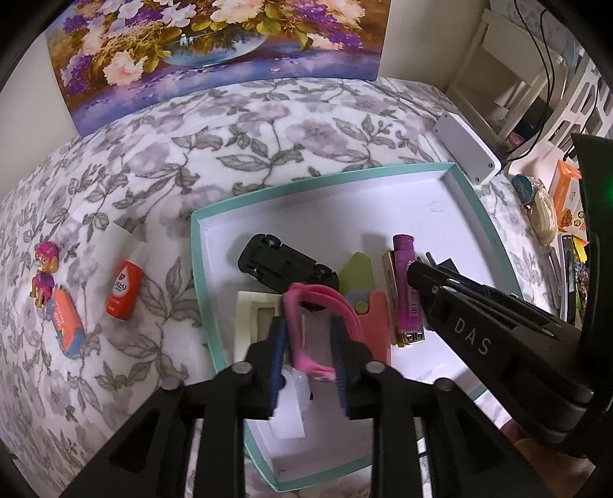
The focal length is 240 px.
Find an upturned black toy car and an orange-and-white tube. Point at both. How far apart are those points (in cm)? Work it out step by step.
Upturned black toy car: at (283, 264), depth ≈ 16.6 cm
Orange-and-white tube: at (122, 287), depth ≈ 15.7 cm
Difference in the image plane ≈ 14.3 cm
Depth difference = 16.6 - 15.7 = 0.9 cm
Total distance = √(difference in the image plane² + depth difference²) = √(14.3² + 0.9²) = 14.3 cm
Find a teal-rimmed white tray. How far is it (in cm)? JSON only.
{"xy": [199, 268], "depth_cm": 16.4}
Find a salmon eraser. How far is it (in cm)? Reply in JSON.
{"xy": [377, 326], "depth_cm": 15.9}
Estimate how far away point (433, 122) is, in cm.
29.3
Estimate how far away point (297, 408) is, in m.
0.115
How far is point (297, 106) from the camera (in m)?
0.265
